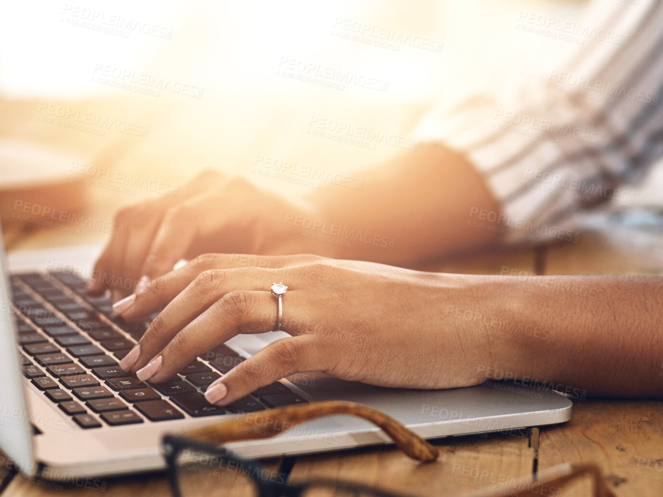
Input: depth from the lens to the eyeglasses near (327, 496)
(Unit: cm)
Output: 32.8
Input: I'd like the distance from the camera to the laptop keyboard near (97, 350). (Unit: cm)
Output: 44.8
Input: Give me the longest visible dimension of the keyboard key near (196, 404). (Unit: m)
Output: 0.024
